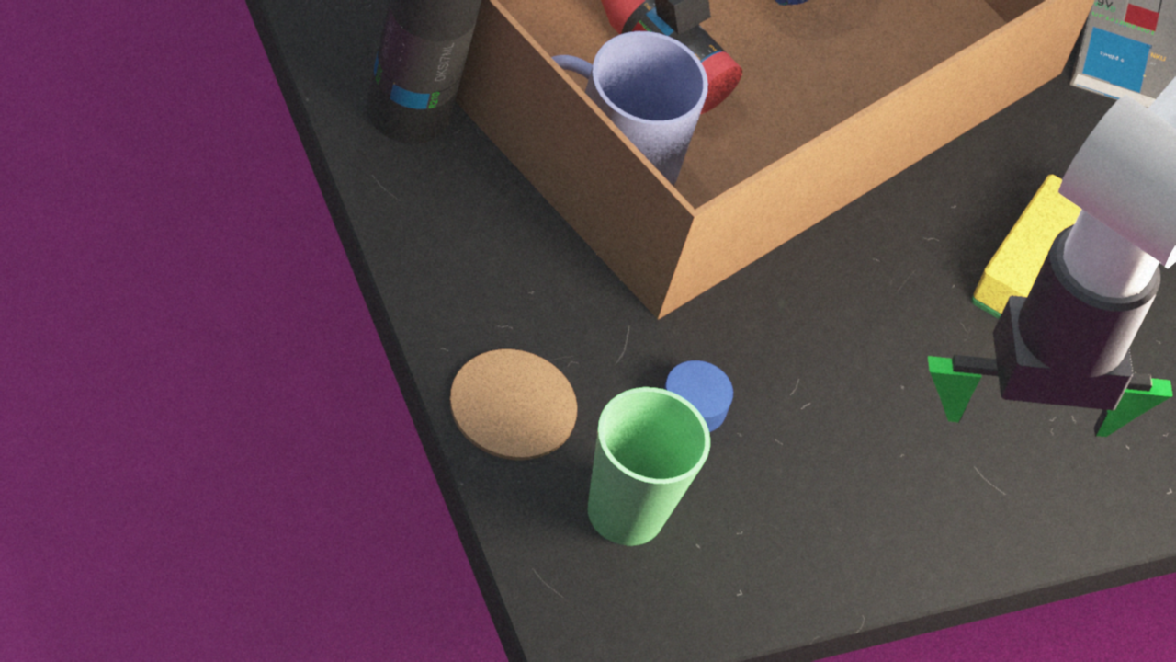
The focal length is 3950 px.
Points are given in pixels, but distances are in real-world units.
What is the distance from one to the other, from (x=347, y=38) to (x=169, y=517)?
2.114ft

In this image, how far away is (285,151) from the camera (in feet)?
11.571

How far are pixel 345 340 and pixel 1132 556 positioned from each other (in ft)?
3.169

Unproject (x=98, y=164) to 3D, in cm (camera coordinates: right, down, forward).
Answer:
(-43.1, -14.7, 348.0)

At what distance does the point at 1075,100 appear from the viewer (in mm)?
2882

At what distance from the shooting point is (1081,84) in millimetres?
2889

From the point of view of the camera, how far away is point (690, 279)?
268.4cm

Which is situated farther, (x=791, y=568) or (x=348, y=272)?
(x=348, y=272)

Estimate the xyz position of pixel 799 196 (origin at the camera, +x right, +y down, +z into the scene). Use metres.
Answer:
(0.145, -0.092, 2.710)

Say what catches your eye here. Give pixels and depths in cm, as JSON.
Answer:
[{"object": "cylinder", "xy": [702, 390], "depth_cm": 264.8}]

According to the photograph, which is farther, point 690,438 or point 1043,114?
point 1043,114

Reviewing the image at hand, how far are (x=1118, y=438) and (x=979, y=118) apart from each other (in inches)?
10.78

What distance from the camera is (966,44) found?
288.9 centimetres

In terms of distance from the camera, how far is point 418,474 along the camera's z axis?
336.0cm

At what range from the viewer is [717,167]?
278.0 cm

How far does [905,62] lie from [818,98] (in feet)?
0.260

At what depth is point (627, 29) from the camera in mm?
2801

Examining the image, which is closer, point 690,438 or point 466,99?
point 690,438
